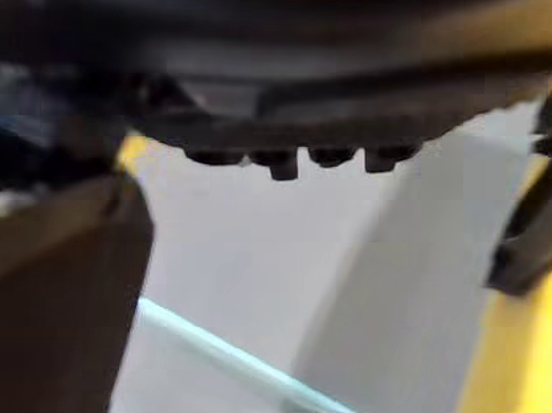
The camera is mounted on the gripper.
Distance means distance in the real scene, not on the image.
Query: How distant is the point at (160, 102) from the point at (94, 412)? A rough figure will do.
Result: 58 millimeters
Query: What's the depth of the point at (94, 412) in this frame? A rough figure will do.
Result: 71 millimeters
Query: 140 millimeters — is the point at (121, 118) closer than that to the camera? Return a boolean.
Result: true
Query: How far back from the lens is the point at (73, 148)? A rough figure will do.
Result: 60 millimeters
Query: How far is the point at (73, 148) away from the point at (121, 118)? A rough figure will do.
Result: 9 millimeters
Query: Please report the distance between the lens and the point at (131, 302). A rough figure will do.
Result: 73 millimeters
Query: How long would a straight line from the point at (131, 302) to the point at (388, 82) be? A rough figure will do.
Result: 57 millimeters
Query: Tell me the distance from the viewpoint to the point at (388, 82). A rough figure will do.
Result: 56 millimeters
